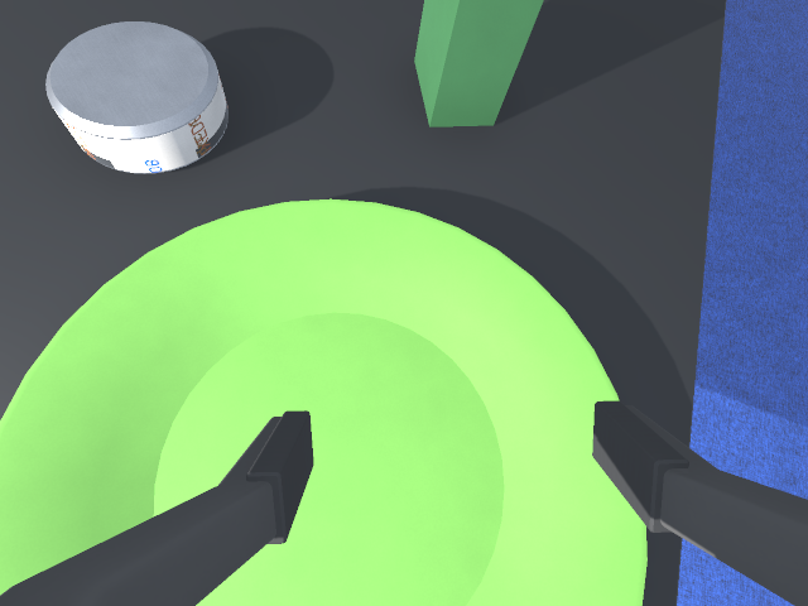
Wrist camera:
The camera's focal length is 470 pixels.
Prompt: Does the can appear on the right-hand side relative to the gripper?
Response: no

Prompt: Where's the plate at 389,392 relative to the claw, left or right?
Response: left

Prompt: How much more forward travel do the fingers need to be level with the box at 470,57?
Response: about 17.3 centimetres

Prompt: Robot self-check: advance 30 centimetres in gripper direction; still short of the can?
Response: no

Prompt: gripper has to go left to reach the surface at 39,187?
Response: yes

